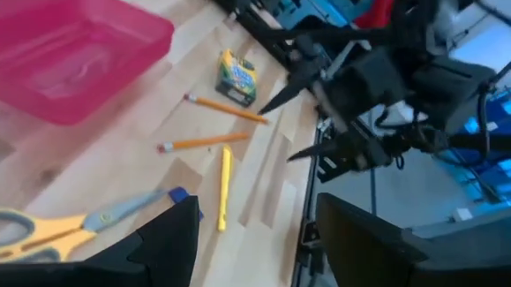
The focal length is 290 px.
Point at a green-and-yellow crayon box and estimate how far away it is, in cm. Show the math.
Location: (235, 86)
Edges: (219, 68), (256, 89)
Size in the image = √((256 − 219)² + (89 − 68)²) = 43 px
True size ≈ 7.9 cm
Depth = focal length × true size ÷ size in the image = 290 × 7.9 ÷ 43 = 53.3 cm
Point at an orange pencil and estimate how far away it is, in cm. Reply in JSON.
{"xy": [199, 101], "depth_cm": 46.3}
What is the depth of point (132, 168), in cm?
33.8
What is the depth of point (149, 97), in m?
0.406
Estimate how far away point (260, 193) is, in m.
0.453
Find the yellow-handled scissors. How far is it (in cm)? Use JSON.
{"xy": [56, 235], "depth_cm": 25.8}
